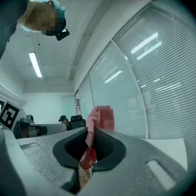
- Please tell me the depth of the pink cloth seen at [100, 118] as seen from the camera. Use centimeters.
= 12
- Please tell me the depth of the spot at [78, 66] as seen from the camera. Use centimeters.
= 271
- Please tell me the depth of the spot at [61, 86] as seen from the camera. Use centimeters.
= 322
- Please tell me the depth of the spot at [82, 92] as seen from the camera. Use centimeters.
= 224
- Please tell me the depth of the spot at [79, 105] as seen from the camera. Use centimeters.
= 332
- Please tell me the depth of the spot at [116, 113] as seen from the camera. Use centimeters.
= 92
